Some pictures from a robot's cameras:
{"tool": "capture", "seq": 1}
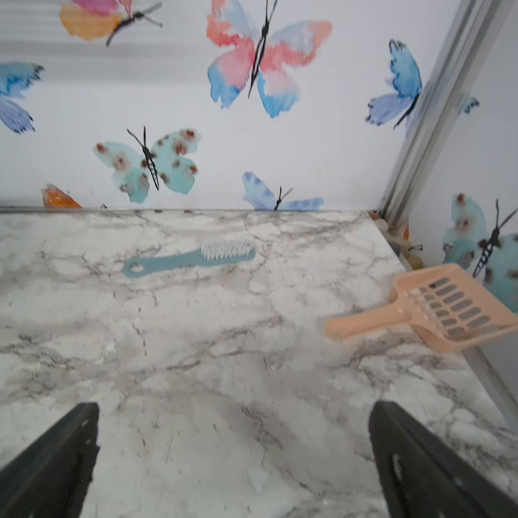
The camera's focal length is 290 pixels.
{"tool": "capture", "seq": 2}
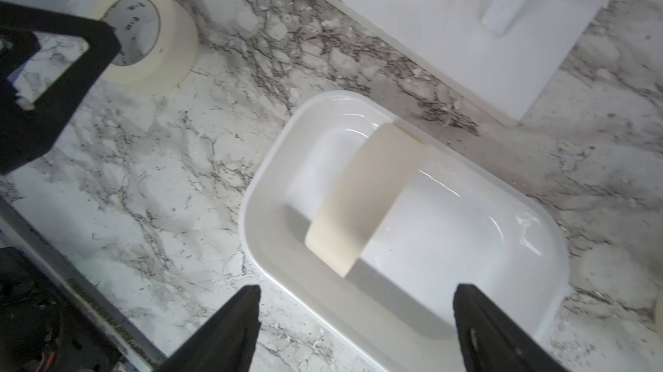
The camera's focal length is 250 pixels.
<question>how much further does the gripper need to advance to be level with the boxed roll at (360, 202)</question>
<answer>6.0 cm</answer>
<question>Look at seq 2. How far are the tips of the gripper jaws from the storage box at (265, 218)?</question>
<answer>16.8 cm</answer>
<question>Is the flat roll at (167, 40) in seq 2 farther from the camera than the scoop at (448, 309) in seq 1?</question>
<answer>No</answer>
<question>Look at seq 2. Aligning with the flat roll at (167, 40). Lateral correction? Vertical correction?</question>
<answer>Left 20.5 cm, up 8.0 cm</answer>
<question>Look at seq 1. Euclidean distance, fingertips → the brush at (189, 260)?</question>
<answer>27.8 cm</answer>
